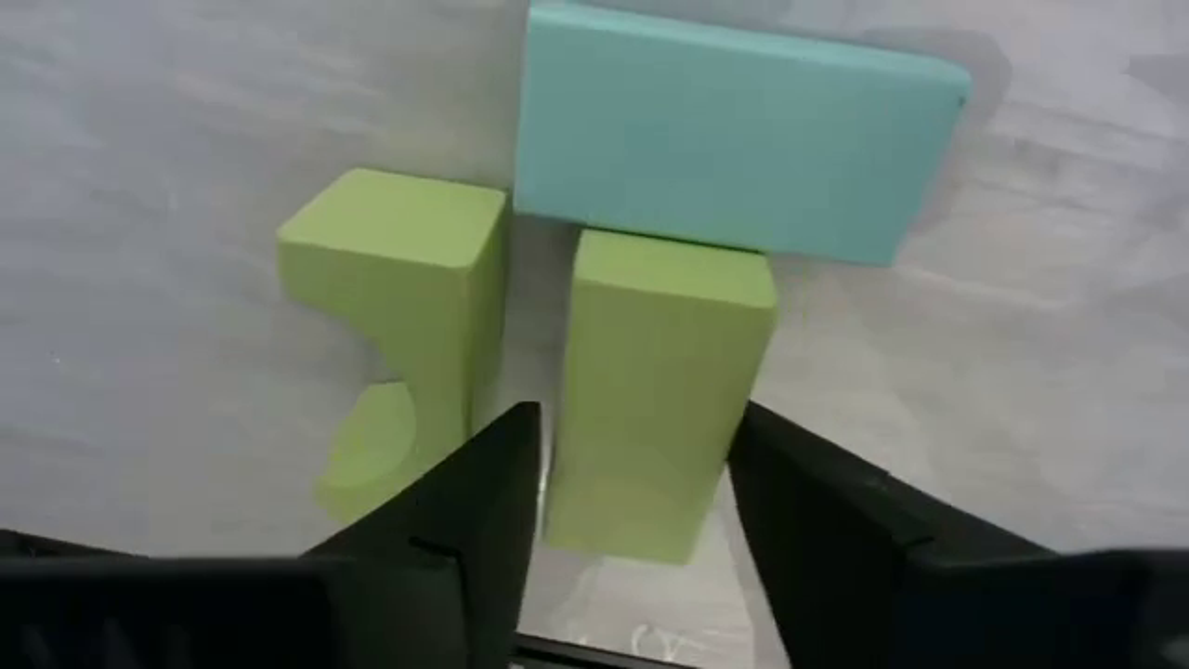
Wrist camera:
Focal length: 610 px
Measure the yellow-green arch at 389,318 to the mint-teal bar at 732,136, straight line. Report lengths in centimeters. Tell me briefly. 5.5 cm or so.
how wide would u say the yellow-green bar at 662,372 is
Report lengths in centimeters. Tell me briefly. That'd be about 2.8 cm.
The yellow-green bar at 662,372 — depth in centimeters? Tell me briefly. Roughly 9.1 cm from the viewpoint.
